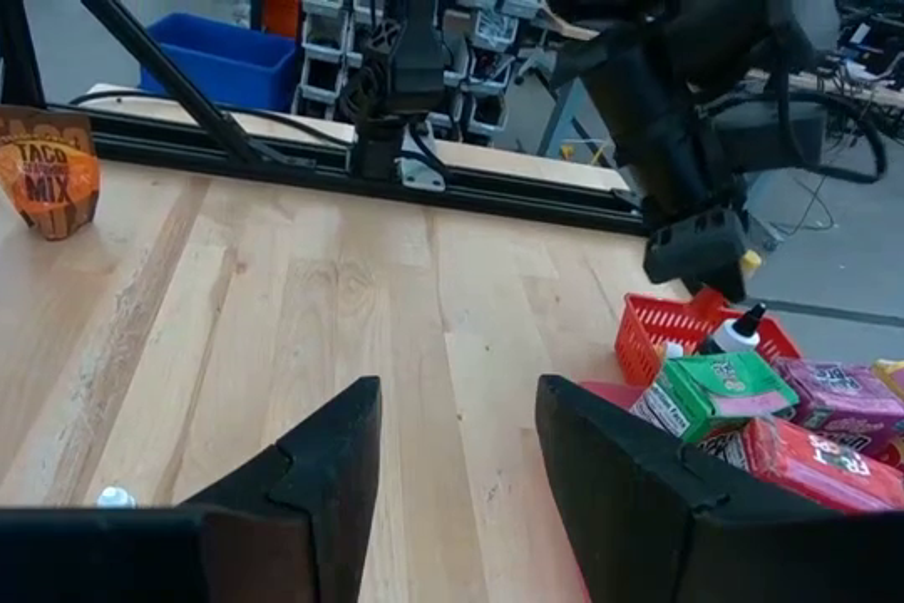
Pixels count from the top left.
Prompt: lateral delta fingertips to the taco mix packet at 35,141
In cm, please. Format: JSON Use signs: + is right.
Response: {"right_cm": -28.9}

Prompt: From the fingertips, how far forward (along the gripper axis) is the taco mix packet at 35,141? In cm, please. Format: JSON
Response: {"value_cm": 32.7}

